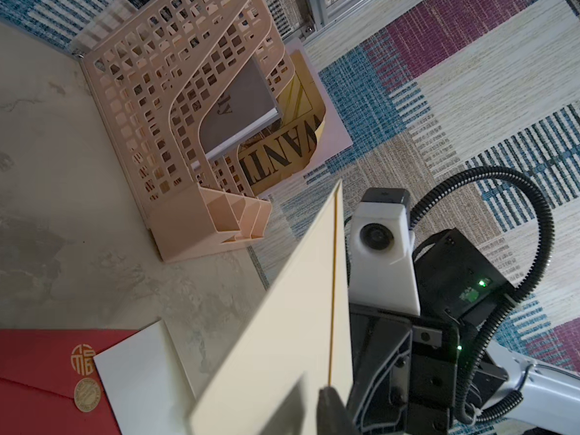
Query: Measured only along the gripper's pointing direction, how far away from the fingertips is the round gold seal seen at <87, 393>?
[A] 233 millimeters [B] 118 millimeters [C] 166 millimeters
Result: [B] 118 millimeters
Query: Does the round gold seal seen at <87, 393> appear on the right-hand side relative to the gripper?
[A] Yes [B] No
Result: [B] No
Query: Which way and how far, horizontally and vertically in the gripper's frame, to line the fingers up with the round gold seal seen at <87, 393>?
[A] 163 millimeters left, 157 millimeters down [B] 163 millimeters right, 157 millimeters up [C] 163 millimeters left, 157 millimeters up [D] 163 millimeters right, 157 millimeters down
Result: [A] 163 millimeters left, 157 millimeters down
